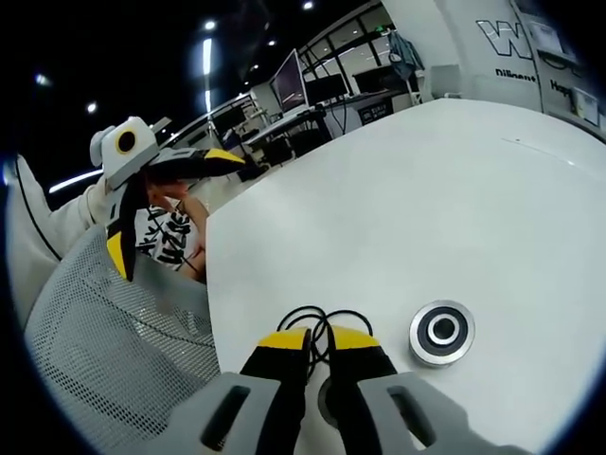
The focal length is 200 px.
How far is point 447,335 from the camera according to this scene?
0.080 metres

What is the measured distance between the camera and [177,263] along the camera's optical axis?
0.572 metres

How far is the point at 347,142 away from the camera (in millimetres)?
491

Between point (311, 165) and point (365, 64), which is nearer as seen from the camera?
point (311, 165)

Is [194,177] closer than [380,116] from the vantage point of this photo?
Yes

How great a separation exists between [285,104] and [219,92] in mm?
4715

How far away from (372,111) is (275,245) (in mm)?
2139

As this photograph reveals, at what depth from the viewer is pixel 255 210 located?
1.193 ft

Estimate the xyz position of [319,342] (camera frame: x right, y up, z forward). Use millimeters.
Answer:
(5, -79, 130)

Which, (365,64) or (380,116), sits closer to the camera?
(380,116)

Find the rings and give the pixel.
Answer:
(327,321)

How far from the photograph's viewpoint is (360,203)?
0.245m

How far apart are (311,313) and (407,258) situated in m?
0.092

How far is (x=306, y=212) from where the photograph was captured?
28.0 centimetres

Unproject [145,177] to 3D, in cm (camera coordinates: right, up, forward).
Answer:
(-21.4, 7.1, 18.4)

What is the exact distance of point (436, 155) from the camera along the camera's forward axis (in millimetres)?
266

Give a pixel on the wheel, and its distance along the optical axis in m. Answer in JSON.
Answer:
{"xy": [442, 332], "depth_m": 0.083}

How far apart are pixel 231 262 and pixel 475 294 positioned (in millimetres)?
278

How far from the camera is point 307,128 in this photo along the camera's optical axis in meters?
2.438
